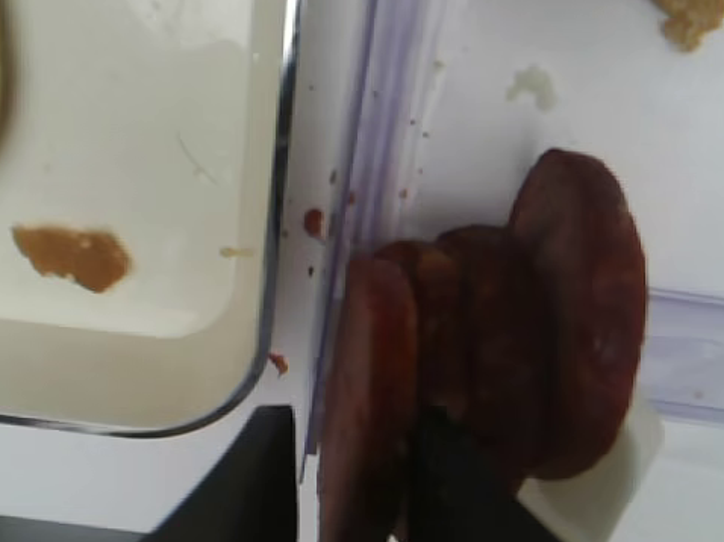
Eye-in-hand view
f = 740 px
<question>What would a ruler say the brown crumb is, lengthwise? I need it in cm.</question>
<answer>2.4 cm</answer>
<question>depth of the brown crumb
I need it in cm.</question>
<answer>17.0 cm</answer>
